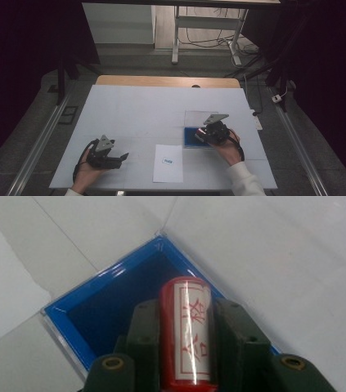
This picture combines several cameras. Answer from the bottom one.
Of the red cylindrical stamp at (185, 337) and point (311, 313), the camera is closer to the red cylindrical stamp at (185, 337).
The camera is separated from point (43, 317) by 15 cm.
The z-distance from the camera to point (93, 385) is 6 cm.
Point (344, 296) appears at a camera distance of 18 cm.
